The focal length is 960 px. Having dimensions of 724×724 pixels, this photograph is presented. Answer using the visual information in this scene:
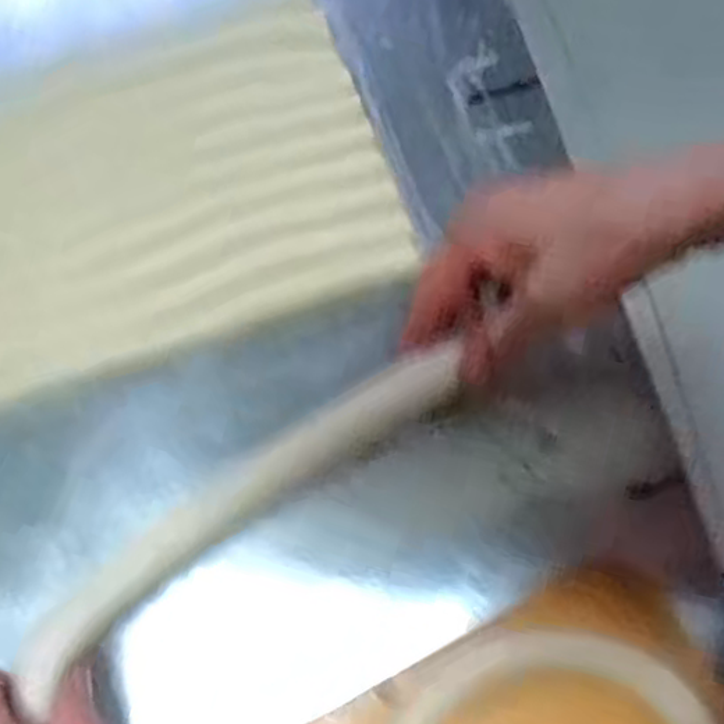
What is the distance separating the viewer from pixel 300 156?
1.705 feet

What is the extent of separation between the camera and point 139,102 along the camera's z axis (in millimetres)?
526

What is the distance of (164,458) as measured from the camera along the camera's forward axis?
1.586 ft

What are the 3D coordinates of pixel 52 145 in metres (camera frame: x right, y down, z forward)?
(-0.166, -0.115, 0.518)

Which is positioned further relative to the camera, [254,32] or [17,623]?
[254,32]

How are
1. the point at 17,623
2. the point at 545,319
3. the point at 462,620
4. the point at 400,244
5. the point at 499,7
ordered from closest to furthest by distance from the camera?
the point at 545,319
the point at 17,623
the point at 400,244
the point at 499,7
the point at 462,620

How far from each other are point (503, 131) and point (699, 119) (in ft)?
1.013

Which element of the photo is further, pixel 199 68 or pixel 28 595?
pixel 199 68

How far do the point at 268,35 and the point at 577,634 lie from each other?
35.1cm

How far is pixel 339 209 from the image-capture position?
510 millimetres

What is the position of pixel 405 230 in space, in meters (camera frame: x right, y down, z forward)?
(0.022, -0.067, 0.508)

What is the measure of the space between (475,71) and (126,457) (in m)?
0.284

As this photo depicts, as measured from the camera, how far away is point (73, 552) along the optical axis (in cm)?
47.0

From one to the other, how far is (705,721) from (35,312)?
0.390 m

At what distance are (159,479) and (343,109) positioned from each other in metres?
0.220

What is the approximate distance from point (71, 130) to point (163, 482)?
19.7cm

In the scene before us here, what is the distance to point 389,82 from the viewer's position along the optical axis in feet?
1.776

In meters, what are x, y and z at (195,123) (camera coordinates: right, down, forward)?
(-0.090, -0.126, 0.524)

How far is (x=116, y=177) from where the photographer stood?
51.8cm

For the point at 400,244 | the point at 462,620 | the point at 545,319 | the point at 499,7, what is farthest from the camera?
the point at 462,620

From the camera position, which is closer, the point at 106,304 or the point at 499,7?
the point at 106,304

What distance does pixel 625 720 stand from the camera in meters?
0.452

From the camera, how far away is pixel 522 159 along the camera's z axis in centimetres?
54.1
